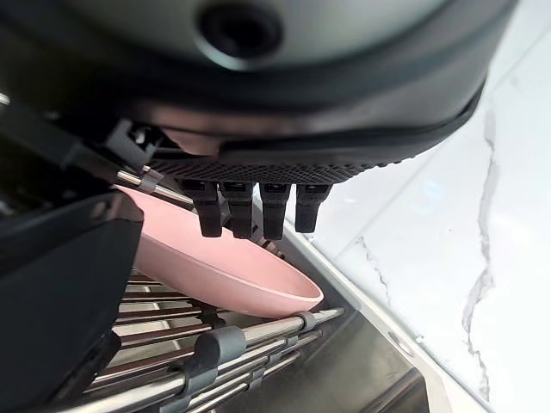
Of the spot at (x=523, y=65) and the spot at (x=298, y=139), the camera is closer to the spot at (x=298, y=139).
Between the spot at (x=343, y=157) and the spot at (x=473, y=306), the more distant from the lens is the spot at (x=473, y=306).
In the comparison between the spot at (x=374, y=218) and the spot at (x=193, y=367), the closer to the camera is the spot at (x=193, y=367).
